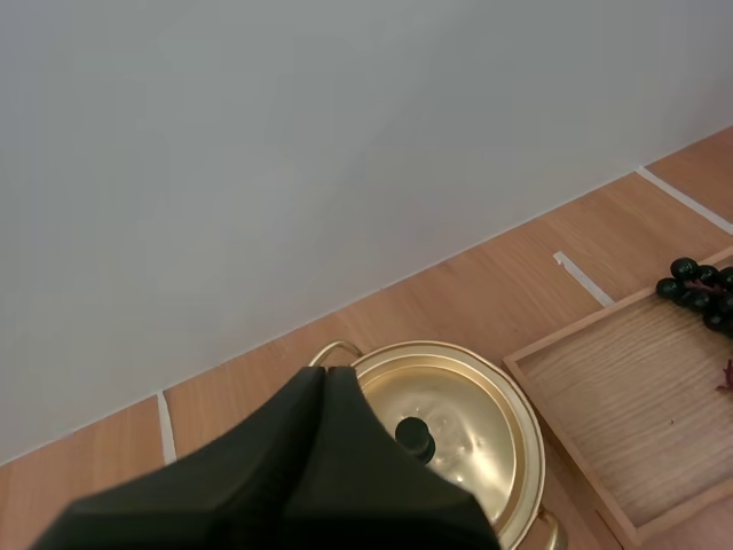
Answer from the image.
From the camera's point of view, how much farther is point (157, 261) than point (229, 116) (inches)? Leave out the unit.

2.3

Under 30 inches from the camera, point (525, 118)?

Yes.

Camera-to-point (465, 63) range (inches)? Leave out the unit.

14.0

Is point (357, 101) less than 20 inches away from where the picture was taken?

Yes.

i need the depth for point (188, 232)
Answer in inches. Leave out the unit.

14.2

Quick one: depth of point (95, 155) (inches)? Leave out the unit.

11.5

